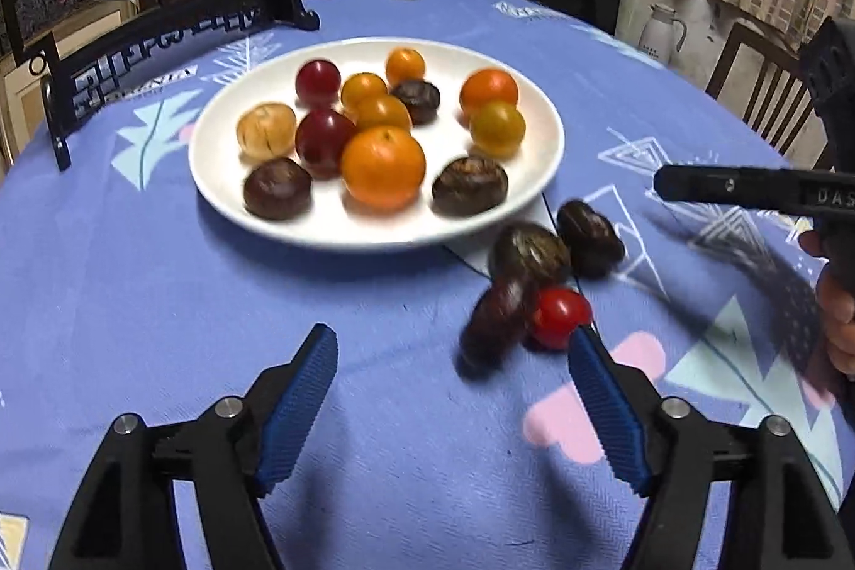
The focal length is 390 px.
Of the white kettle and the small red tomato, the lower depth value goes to the small red tomato.
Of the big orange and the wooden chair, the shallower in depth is the big orange.
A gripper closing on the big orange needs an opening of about 0.045 m.
